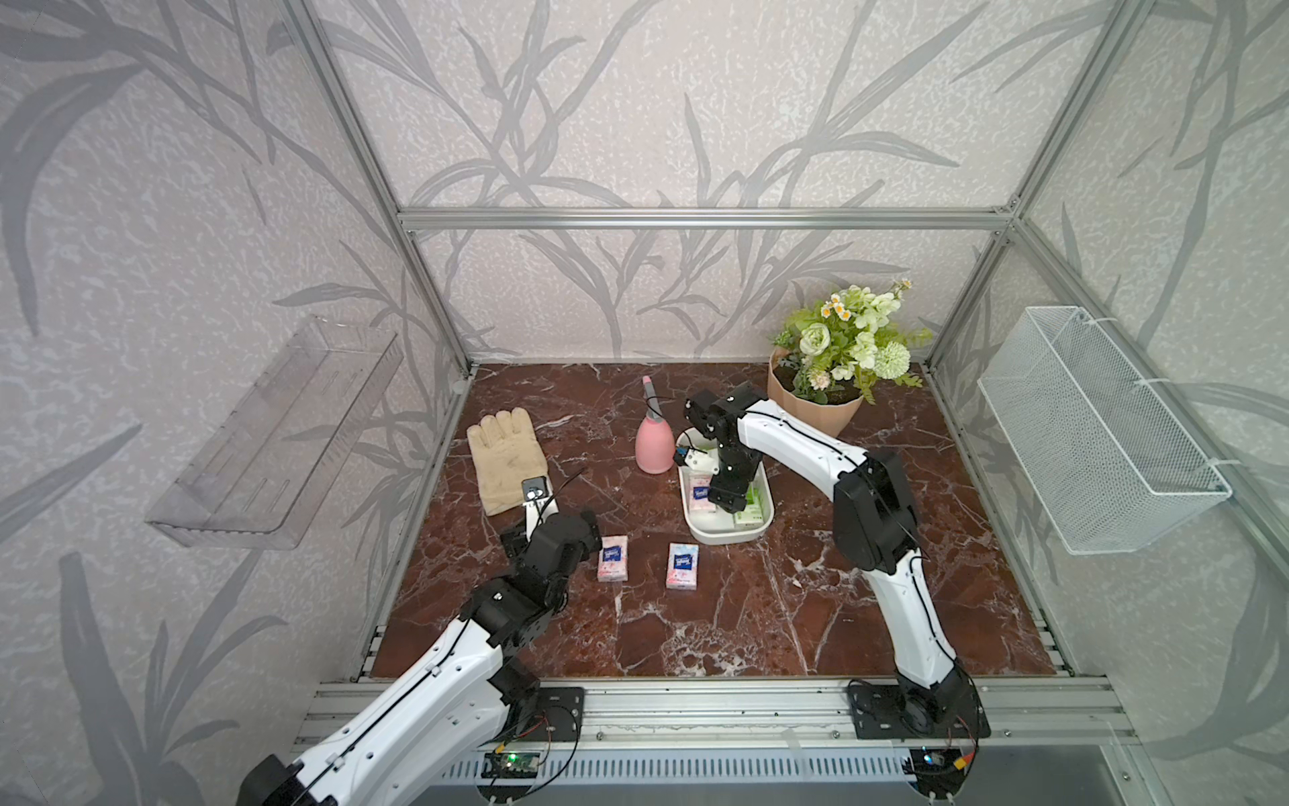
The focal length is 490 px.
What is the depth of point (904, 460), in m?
1.052
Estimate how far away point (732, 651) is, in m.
0.809
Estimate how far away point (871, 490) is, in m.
0.622
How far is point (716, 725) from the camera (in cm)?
73.8
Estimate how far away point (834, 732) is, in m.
0.736
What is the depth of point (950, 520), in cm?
96.3
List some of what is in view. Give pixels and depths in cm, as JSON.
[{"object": "right circuit board with wires", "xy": [936, 772], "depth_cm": 72.3}, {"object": "aluminium cage frame", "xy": [914, 717], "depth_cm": 66.5}]
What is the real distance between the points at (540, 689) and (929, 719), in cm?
52.3
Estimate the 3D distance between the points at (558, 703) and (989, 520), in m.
0.852
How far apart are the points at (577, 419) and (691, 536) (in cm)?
38.5
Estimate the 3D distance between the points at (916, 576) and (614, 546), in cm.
50.0
